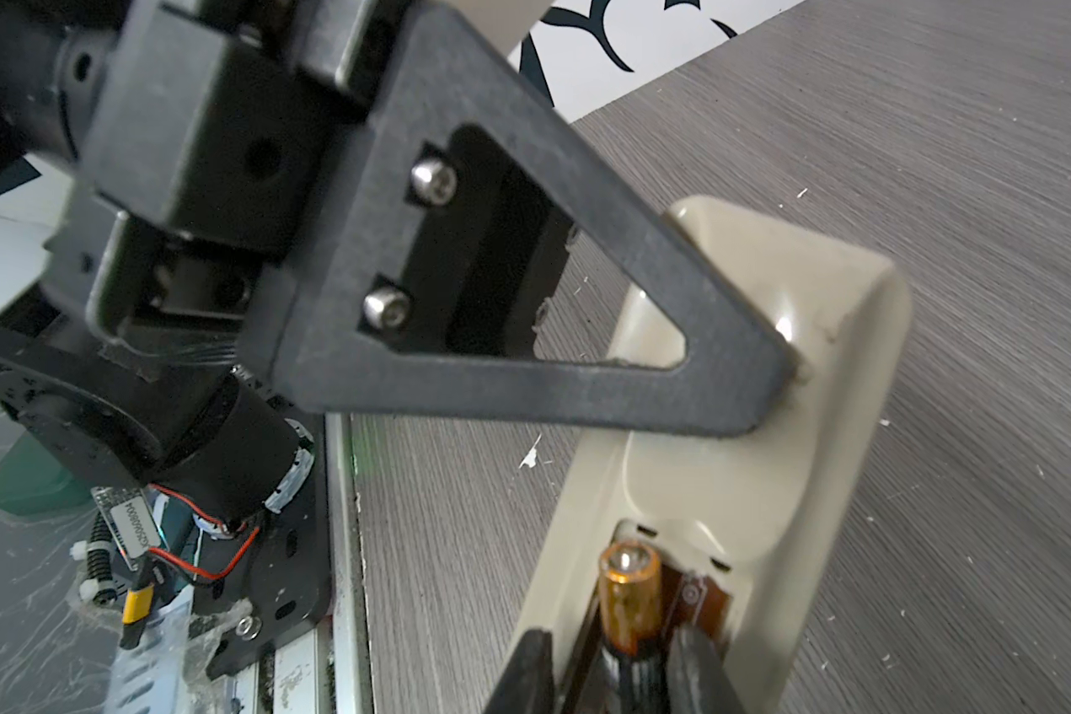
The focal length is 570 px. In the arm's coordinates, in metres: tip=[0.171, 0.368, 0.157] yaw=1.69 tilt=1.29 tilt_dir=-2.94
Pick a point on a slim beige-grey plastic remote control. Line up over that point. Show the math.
Slim beige-grey plastic remote control: at (763, 467)
Where the gripper would land: (610, 655)
Gap right in the image ≈ 0.031 m
Gap up in the image ≈ 0.020 m
Image right, in the arm's axes = (cos(yaw), sin(yaw)) = (cos(1.69), sin(1.69)) = (-0.119, 0.993)
Image up, in the arm's axes = (-sin(yaw), cos(yaw)) = (-0.993, -0.119)
Move = gap right × image right + gap up × image up = 0.031 × (-0.119, 0.993) + 0.020 × (-0.993, -0.119) = (-0.024, 0.028) m
Target = tip + move = (0.171, 0.368) + (-0.024, 0.028) = (0.147, 0.396) m
Length of the move = √((-0.024)² + 0.028²) = 0.037 m
Lined up to begin with (within 0.02 m)? 0.037 ≥ 0.02, so no
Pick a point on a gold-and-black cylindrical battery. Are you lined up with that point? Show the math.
Gold-and-black cylindrical battery: at (629, 609)
Where the gripper would land: (610, 655)
Gap right in the image ≈ 0.007 m
Gap up in the image ≈ 0.000 m
Image right, in the arm's axes = (cos(yaw), sin(yaw)) = (cos(1.69), sin(1.69)) = (-0.119, 0.993)
Image up, in the arm's axes = (-sin(yaw), cos(yaw)) = (-0.993, -0.119)
Move = gap right × image right + gap up × image up = 0.007 × (-0.119, 0.993) + 0.000 × (-0.993, -0.119) = (-0.001, 0.007) m
Target = tip + move = (0.171, 0.368) + (-0.001, 0.007) = (0.170, 0.375) m
Length of the move = √((-0.001)² + 0.007²) = 0.007 m
Lined up (within 0.02 m)? 0.007 < 0.02, so yes
